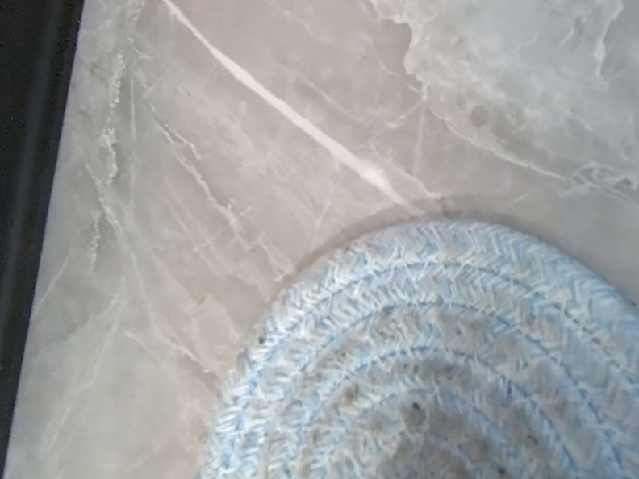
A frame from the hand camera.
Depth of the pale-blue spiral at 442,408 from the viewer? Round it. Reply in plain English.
The distance from the camera to the pale-blue spiral at 442,408 is 11 cm.
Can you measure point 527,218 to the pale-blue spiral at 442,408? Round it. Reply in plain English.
The distance separating point 527,218 and the pale-blue spiral at 442,408 is roughly 4 cm.
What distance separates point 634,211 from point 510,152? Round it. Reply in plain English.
The distance of point 634,211 from point 510,152 is about 3 cm.
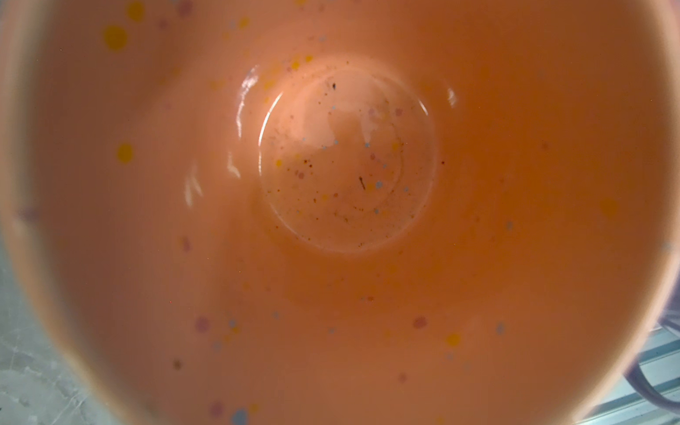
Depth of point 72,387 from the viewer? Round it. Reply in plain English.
The distance from the camera to point 72,387 is 21 cm.
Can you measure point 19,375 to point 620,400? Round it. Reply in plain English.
The distance separating point 19,375 and point 620,400 is roughly 42 cm.
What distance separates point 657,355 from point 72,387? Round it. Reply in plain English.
The distance of point 657,355 from point 72,387 is about 42 cm.
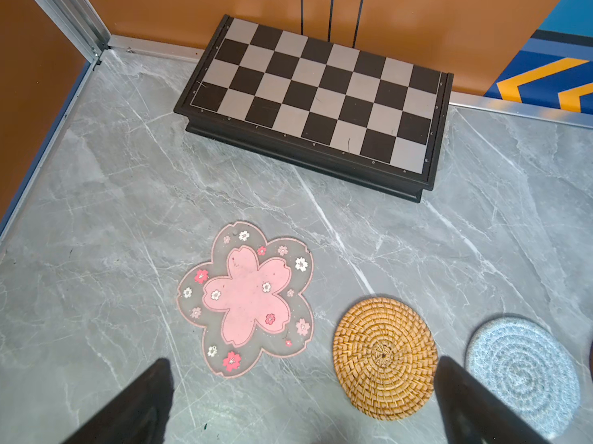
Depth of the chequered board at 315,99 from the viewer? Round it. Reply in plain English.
The distance from the camera to the chequered board at 315,99 is 33 cm.
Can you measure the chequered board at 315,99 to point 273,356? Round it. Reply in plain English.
The distance separating the chequered board at 315,99 and point 273,356 is roughly 28 cm.
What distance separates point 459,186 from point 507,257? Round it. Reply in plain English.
The distance of point 459,186 from point 507,257 is about 9 cm.
